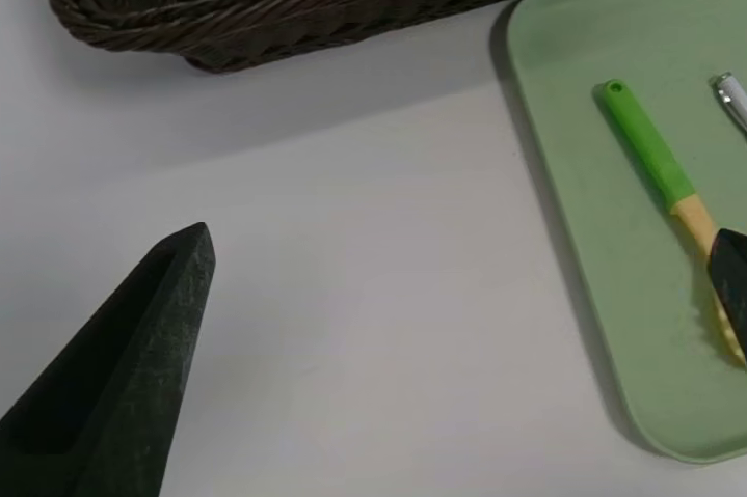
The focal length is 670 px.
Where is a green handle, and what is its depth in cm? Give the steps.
Position in the image: (645, 140)
Edges: (608, 82), (682, 199)
Apparent span = √((682 - 608)² + (199 - 82)²) = 138 px
True span ≈ 7.7 cm
Depth = focal length · true span / apparent span = 670 · 7.7 / 138 = 37.4 cm
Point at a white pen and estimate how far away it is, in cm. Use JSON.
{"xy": [738, 104], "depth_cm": 35.9}
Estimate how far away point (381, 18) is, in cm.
36.1
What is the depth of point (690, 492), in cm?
32.3
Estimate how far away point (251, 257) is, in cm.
36.0
